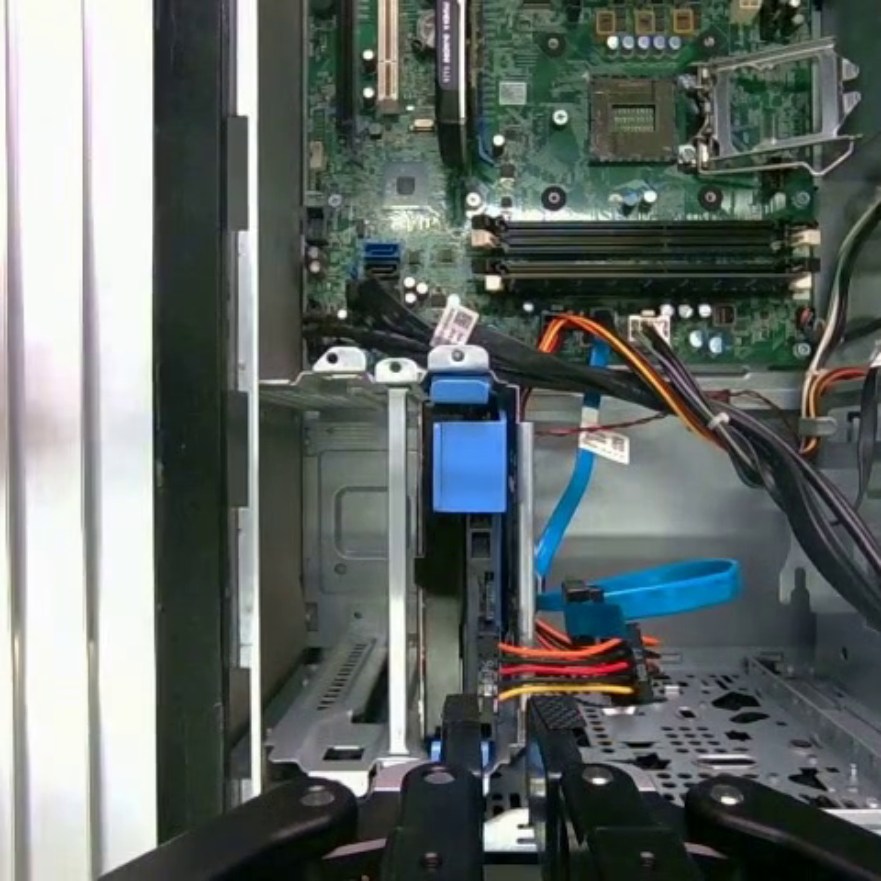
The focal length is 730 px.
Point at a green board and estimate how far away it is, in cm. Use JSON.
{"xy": [384, 188], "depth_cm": 35.2}
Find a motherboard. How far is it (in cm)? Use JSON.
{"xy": [507, 173], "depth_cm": 35.0}
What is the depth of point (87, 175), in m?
0.375
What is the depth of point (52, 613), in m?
0.375
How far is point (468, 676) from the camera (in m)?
0.215
